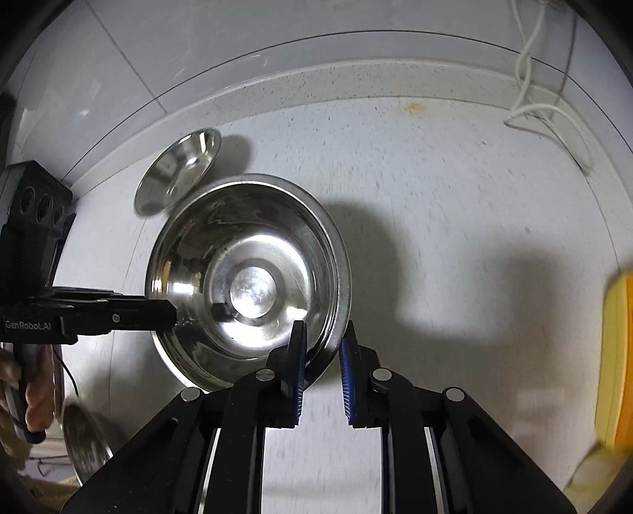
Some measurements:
depth reading for the point at (438, 351)	126 millimetres
distance camera to the steel bowl located at (249, 276)	152 millimetres
depth margin the point at (277, 206) over the point at (250, 383)	65 millimetres
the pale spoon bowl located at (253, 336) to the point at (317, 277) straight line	No pale spoon bowl visible
